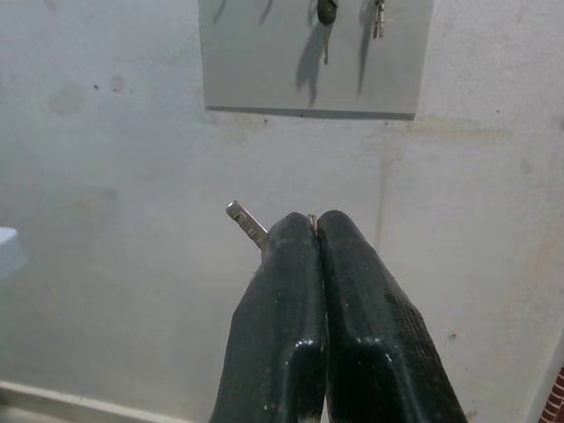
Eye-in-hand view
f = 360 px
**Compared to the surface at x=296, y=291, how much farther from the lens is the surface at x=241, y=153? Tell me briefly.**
480 mm behind.

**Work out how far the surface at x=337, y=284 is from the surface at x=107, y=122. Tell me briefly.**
Looks like 607 mm.

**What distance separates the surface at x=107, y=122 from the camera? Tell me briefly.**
The depth is 577 mm.

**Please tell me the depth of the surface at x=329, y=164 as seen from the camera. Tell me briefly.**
Roughly 519 mm.

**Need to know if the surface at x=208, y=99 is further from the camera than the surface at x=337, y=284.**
Yep.

